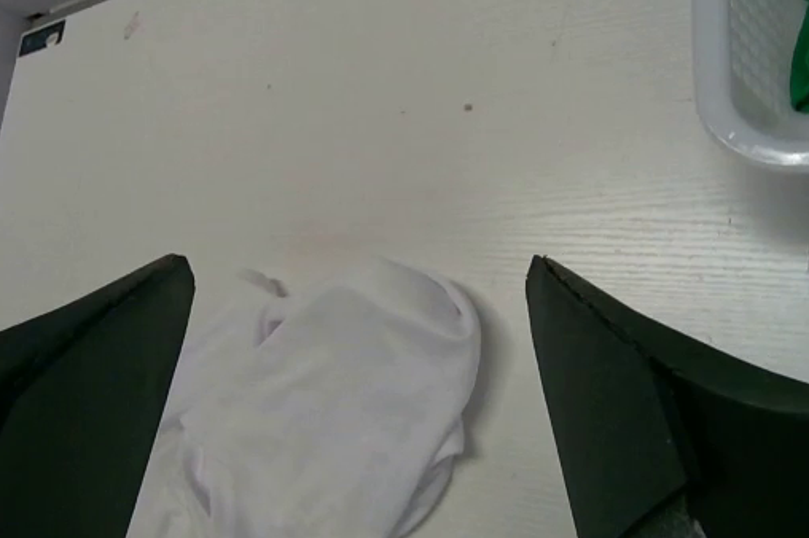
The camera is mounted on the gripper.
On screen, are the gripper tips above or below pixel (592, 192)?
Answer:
Below.
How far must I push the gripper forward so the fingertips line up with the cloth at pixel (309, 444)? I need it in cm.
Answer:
About 5.5 cm.
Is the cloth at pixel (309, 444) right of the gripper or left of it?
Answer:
Left.
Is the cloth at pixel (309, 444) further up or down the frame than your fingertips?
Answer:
Down.
